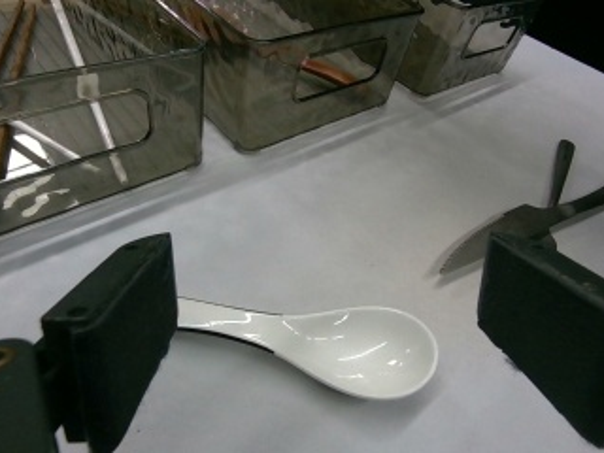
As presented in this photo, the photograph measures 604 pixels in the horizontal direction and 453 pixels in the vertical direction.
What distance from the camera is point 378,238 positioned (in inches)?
9.48

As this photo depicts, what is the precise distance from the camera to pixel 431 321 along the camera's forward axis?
20.9 cm

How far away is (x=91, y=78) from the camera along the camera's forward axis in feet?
0.565

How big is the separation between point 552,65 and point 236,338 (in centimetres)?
49.2

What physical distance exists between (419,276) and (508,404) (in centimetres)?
7.3

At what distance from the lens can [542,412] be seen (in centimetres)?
18.6

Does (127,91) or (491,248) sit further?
(127,91)

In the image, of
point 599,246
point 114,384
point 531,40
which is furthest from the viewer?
point 531,40

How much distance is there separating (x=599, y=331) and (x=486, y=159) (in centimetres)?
27.5

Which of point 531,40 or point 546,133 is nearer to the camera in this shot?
point 546,133

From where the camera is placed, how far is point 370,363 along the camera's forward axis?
0.610 feet

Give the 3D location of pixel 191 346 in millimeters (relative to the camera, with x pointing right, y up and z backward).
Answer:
(-48, -52, -177)

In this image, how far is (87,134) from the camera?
0.250 metres

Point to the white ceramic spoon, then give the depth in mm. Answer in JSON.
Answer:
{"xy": [340, 346], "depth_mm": 189}

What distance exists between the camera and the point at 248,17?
0.412 metres

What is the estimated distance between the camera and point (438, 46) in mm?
326

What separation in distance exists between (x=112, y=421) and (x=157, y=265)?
2.9 centimetres

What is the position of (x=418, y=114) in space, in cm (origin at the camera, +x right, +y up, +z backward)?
(9.7, 9.4, -34.5)
